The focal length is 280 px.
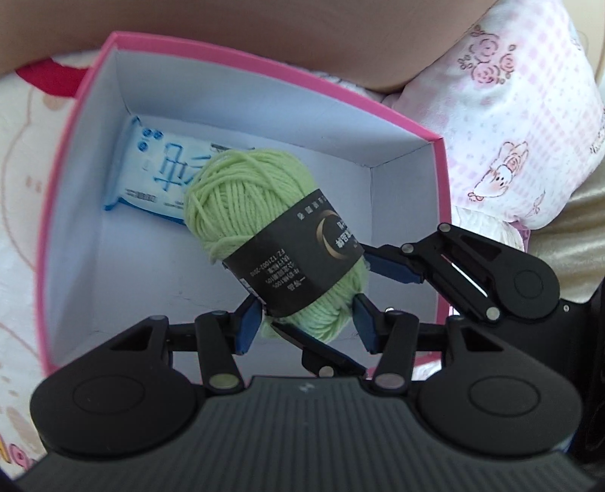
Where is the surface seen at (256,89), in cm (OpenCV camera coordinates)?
(-3.6, -10.5, 18.5)

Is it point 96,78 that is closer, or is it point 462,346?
point 462,346

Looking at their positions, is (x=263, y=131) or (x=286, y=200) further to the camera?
(x=263, y=131)

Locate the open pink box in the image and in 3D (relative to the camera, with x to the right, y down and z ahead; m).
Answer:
(441, 212), at (0.122, -0.019, 0.233)

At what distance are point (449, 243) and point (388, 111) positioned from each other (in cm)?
11.8

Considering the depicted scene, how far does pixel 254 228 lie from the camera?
13.1 centimetres

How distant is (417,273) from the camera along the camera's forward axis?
0.474ft

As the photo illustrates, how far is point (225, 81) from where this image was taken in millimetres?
175

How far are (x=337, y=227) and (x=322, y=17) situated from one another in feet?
0.656

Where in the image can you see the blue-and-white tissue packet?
(159, 178)

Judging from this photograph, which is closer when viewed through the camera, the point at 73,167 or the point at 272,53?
the point at 73,167

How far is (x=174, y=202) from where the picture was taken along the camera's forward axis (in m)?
0.209

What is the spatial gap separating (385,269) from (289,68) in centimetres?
14.4

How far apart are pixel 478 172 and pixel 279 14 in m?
0.324

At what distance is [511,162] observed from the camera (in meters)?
0.344

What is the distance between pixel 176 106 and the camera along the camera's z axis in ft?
0.662

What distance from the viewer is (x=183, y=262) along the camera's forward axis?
0.221 metres

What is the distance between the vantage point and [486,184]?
36.7 cm

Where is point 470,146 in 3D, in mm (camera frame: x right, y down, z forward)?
(211, -112, 305)

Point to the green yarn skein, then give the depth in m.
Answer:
(261, 227), 0.131 m
